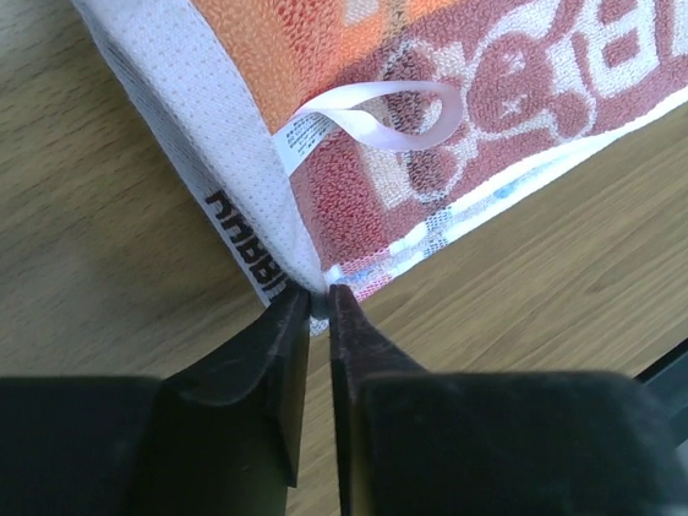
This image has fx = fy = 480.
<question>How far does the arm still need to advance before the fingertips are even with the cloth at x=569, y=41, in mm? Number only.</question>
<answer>59</answer>
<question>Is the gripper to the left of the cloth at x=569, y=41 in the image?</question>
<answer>Yes.</answer>
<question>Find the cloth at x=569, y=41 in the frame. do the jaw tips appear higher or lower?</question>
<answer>Lower.</answer>
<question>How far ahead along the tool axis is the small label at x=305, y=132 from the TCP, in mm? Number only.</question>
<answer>17</answer>
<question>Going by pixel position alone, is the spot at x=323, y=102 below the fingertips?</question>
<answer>No.</answer>
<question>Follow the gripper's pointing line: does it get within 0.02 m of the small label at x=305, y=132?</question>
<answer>No.</answer>
